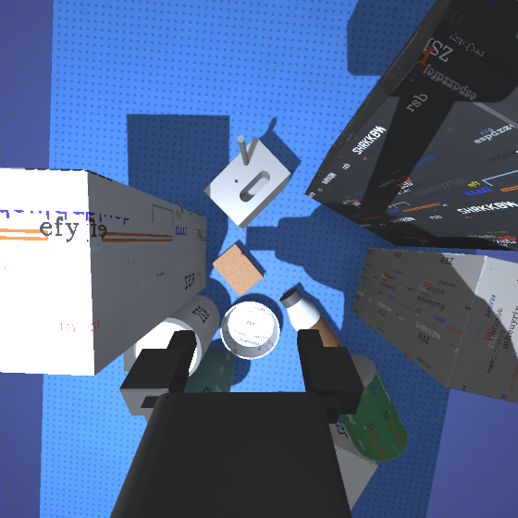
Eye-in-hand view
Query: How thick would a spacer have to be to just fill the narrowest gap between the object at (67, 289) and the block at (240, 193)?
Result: 3 cm
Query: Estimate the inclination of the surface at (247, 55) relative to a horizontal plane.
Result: 0 deg
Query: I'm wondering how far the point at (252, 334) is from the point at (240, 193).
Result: 21 cm
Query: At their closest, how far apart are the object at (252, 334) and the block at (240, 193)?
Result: 10 cm
